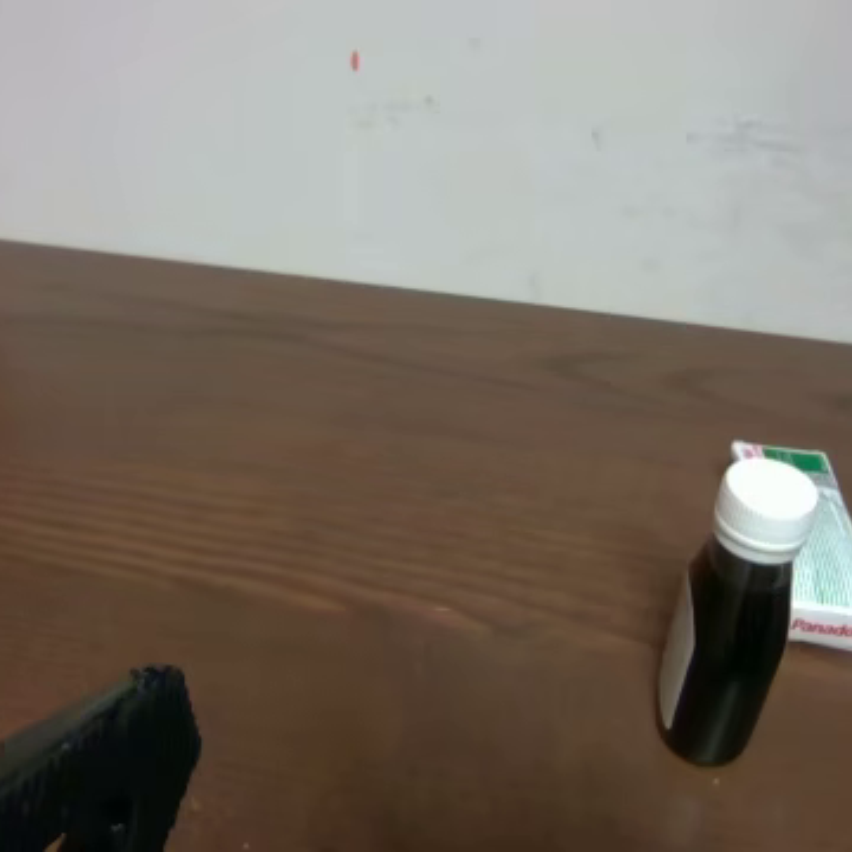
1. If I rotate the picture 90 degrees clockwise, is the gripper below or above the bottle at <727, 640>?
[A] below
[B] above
[B] above
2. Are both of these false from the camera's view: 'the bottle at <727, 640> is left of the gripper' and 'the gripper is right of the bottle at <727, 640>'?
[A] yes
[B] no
[A] yes
